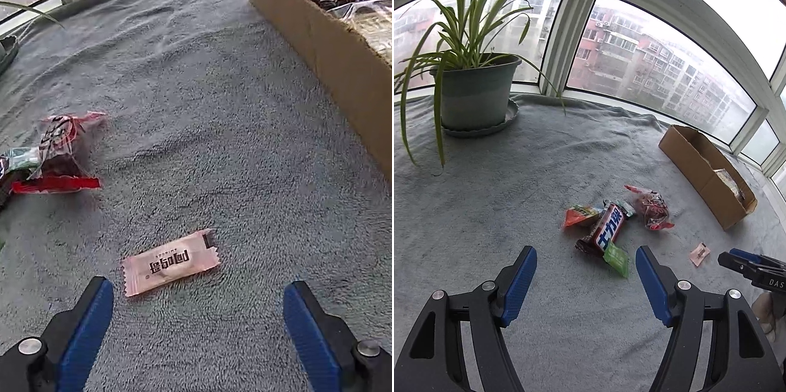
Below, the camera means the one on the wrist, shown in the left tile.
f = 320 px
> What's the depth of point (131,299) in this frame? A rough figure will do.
149 millimeters
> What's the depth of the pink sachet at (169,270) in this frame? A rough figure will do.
150 millimeters
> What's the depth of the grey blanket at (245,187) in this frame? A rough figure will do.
166 millimeters
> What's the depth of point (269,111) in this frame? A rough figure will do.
188 millimeters
